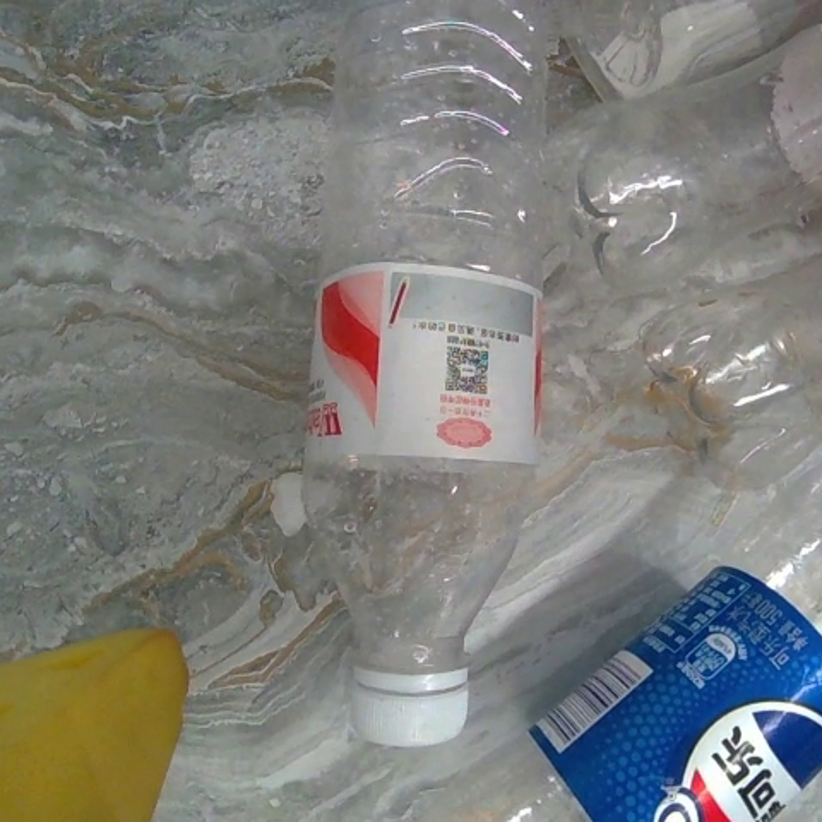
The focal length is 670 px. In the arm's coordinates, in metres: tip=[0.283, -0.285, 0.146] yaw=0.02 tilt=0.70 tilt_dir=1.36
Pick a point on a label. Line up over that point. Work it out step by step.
Label: at (718, 714)
Spot straight below the gripper: (452, 621)
Gap right in the image ≈ 0.067 m
Gap up in the image ≈ -0.023 m
Image right, in the arm's axes = (cos(yaw), sin(yaw)) = (cos(0.02), sin(0.02)) = (1.000, 0.020)
Image up, in the arm's axes = (-sin(yaw), cos(yaw)) = (-0.020, 1.000)
Move = gap right · image right + gap up · image up = 0.067 · (1.000, 0.020) + (-0.023) · (-0.020, 1.000) = (0.067, -0.022) m
New position = tip + move = (0.283, -0.285) + (0.067, -0.022) = (0.350, -0.307) m
Length of the move = √(0.067² + (-0.022)²) = 0.071 m
Lined up to begin with (within 0.02 m)? 0.071 ≥ 0.02, so no
